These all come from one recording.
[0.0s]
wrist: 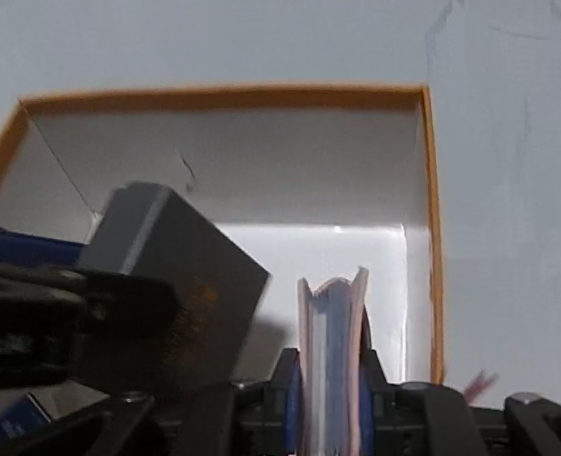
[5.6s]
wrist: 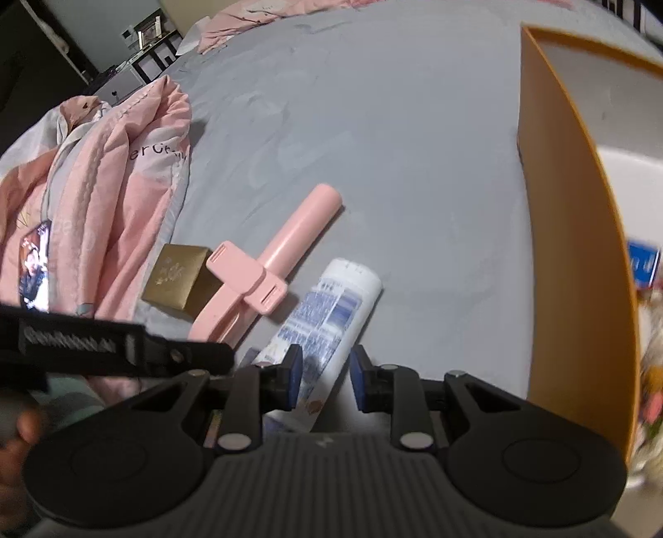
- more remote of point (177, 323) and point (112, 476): Point (177, 323)
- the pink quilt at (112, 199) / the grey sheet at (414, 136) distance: 0.352 m
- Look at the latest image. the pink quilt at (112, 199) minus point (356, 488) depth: 0.254 m
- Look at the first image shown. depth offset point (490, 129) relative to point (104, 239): 0.200 m
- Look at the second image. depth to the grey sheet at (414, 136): 0.278 m
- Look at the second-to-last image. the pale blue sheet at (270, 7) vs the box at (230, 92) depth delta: 0.265 m
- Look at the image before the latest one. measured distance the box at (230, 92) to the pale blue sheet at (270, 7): 0.313 m
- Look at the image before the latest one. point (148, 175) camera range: 0.287 m
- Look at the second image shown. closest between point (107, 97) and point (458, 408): Point (458, 408)
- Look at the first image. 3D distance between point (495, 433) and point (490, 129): 0.327 m
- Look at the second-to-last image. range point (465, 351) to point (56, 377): 0.224 m
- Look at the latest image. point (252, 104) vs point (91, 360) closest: Point (91, 360)
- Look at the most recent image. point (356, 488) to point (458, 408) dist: 0.039 m
